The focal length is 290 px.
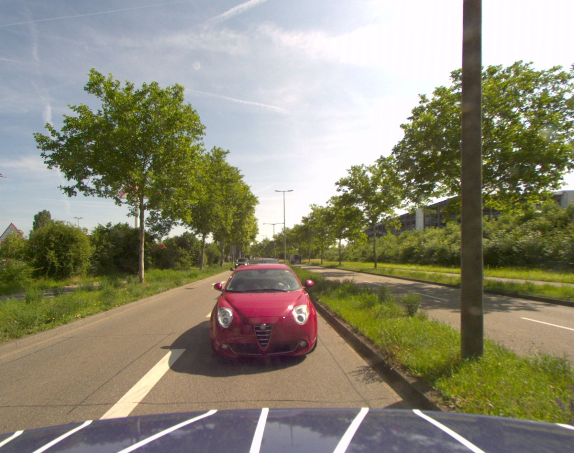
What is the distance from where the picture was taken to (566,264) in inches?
910

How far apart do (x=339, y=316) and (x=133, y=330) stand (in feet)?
16.4

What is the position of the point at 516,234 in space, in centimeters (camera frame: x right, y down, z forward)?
(2182, 94, 3018)

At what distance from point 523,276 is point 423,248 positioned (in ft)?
80.1

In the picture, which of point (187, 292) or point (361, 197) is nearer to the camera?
point (187, 292)

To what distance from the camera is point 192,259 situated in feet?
166

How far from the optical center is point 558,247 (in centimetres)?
2453

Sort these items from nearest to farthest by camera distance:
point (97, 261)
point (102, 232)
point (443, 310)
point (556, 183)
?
1. point (443, 310)
2. point (556, 183)
3. point (97, 261)
4. point (102, 232)

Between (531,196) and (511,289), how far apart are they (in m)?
4.32

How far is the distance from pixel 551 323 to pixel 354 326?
5701 mm

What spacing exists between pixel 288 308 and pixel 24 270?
1762cm

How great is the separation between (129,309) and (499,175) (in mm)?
16949

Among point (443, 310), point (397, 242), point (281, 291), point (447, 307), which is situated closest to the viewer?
point (281, 291)

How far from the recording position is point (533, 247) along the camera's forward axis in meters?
26.2

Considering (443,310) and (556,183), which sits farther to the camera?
(556,183)

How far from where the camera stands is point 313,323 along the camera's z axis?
447 centimetres

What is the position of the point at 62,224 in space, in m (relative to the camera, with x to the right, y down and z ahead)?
(-14.52, -0.13, 18.07)

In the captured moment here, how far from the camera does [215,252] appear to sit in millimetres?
77146

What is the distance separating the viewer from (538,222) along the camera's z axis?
29529 millimetres

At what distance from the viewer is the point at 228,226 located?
115 feet

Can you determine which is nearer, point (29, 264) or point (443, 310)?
point (443, 310)

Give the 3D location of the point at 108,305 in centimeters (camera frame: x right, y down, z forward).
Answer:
(-543, 239, 833)

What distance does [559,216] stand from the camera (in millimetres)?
29602
